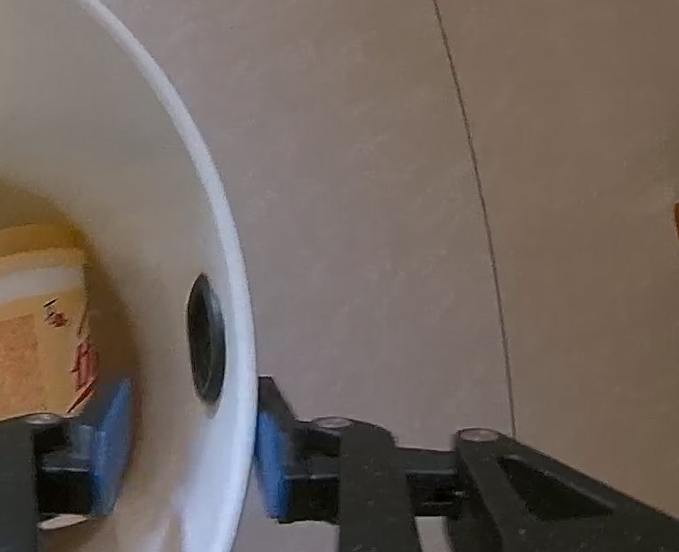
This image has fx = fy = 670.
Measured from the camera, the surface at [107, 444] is 10 cm away.
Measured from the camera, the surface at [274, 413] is 11 cm away.
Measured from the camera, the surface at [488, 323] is 46 cm away.
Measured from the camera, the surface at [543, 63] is 53 cm away.
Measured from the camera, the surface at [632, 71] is 57 cm away.
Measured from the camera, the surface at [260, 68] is 44 cm away.
